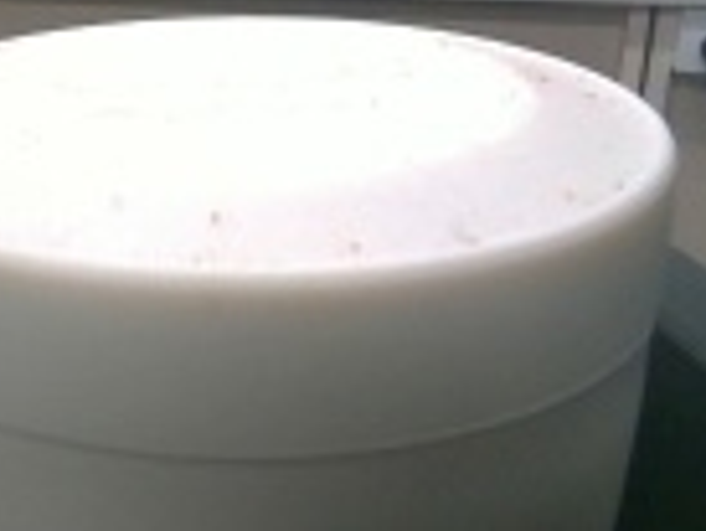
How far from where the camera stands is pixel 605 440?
74mm

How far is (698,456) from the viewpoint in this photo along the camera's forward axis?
0.273 feet

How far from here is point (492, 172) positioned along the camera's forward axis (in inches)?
2.76

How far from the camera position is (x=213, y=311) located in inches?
2.23

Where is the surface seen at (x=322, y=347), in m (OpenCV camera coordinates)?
(-0.002, 0.004, 0.058)

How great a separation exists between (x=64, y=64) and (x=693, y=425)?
52 millimetres

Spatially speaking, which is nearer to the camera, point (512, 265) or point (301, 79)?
point (512, 265)

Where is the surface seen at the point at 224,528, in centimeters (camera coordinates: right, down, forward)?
(-0.7, 1.4, 6.2)

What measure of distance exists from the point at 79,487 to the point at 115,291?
0.040 feet

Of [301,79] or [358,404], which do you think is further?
[301,79]

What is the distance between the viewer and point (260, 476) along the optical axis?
0.060 metres

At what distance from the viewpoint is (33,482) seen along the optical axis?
6.1 cm

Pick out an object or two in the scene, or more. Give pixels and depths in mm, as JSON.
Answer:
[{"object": "cream-lidded jar", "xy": [244, 363], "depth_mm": 58}]

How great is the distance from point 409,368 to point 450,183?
0.043 ft

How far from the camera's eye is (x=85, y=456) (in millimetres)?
60

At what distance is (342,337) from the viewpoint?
0.058 metres
